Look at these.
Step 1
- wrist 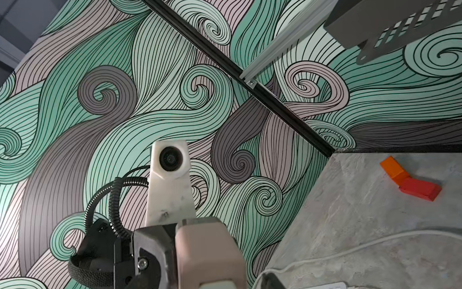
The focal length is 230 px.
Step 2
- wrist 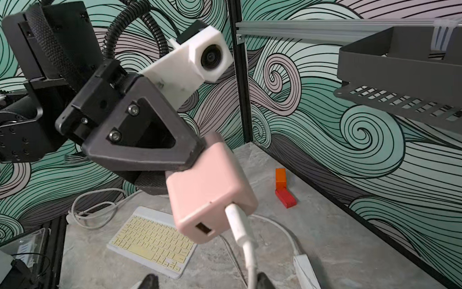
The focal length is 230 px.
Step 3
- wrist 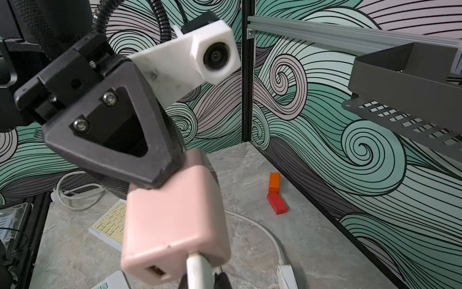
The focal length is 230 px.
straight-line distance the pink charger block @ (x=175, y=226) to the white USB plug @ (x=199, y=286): 0.9 inches
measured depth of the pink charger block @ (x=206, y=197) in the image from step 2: 4.4 inches
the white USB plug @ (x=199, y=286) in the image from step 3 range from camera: 2.9 inches
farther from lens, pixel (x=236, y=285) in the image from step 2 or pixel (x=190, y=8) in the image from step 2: pixel (x=190, y=8) in the image from step 2
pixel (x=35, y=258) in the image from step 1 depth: 23.2 inches
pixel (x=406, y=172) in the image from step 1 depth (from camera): 21.2 inches
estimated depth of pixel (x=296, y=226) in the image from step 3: 22.7 inches
